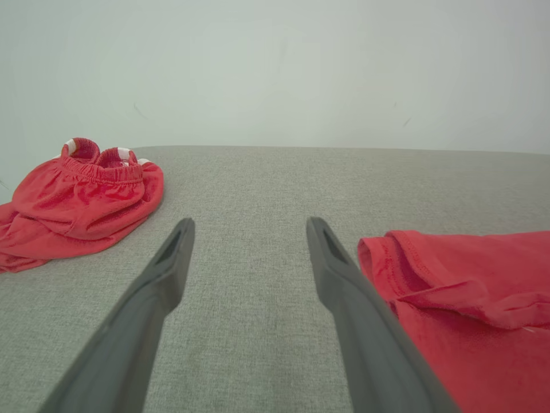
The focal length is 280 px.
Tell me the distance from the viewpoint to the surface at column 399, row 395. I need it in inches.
2.2 inches
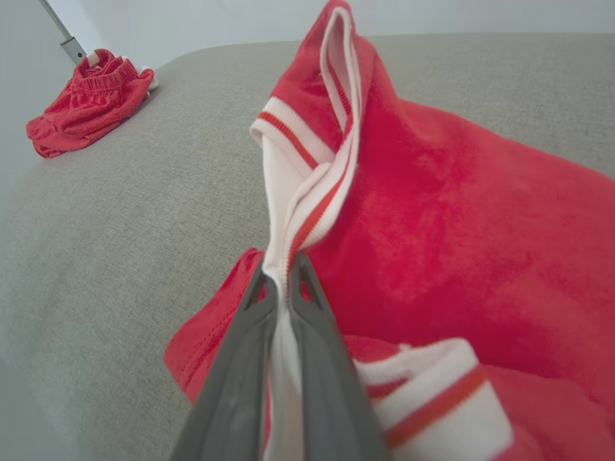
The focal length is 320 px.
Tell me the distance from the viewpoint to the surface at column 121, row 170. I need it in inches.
11.8 inches
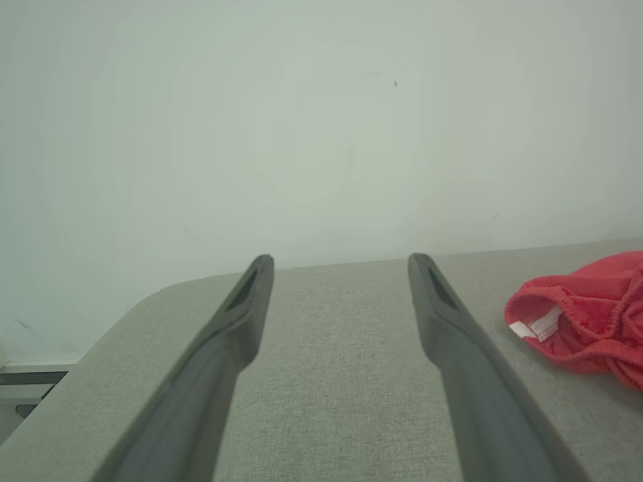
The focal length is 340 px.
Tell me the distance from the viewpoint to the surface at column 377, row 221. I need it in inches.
24.6 inches
